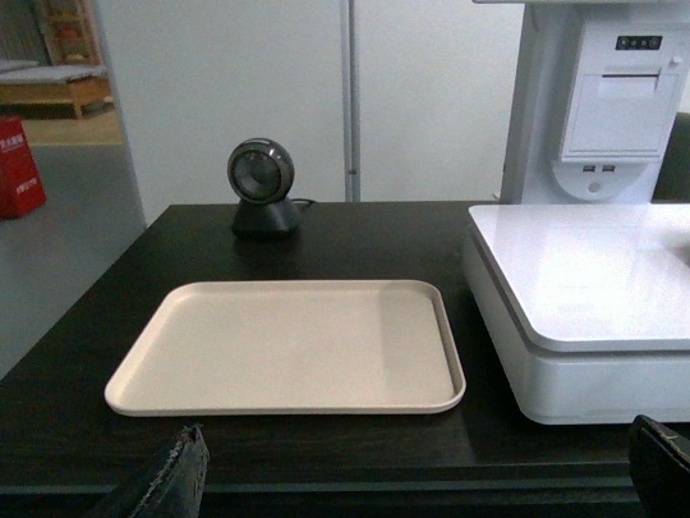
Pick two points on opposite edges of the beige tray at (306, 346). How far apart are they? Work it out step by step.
Physical size: about 30.1 cm
Endpoints: (131, 348), (453, 346)
Apparent size = sqrt((453 - 131)^2 + (348 - 346)^2) = 322 px
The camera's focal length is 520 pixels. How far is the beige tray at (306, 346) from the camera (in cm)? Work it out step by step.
Depth = focal length * physical size / apparent size = 520 * 30.1 / 322 = 48.6 cm
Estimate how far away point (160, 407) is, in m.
0.424
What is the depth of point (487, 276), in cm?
48.5
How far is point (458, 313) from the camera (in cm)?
54.7
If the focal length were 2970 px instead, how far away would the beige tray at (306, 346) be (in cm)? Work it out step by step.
Depth = focal length * physical size / apparent size = 2970 * 30.1 / 322 = 277.6 cm
